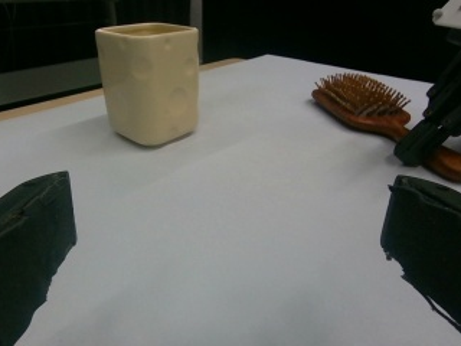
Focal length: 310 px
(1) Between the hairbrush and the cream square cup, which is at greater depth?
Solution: hairbrush
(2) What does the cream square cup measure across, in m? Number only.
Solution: 0.099
